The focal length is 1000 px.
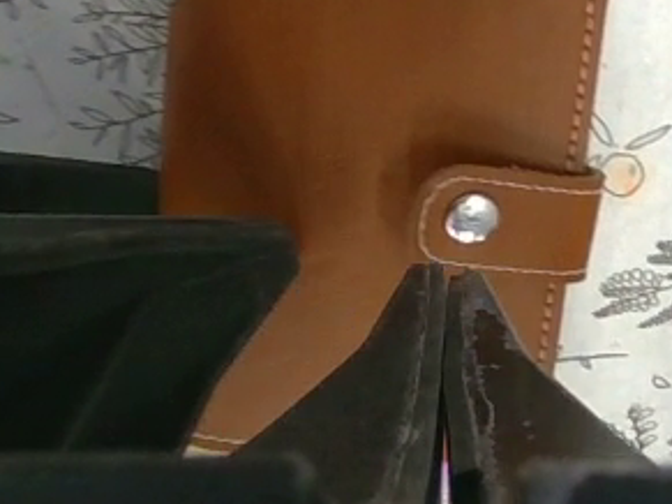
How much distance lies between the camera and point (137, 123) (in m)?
0.201

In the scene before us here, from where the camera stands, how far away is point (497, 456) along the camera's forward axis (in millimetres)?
81

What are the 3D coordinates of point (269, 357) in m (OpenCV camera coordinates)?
(-0.013, 0.020, 0.201)

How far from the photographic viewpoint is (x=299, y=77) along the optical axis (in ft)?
0.591

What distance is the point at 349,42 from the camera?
0.580 feet

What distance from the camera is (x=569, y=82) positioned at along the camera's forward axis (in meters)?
0.177

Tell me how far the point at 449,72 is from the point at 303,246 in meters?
0.043

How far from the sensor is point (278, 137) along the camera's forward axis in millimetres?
184

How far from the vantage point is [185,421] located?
0.171 m

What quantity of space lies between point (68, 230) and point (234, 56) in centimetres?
5.6

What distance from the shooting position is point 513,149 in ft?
0.594

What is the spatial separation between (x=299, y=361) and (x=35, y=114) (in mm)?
71

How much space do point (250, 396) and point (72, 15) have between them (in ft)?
0.267

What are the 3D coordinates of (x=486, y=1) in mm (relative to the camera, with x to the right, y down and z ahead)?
(27, -44, 173)

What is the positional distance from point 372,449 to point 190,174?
116 millimetres

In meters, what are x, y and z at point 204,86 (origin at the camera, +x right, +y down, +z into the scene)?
(-0.024, -0.030, 0.184)

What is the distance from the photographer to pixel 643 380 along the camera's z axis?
215 mm
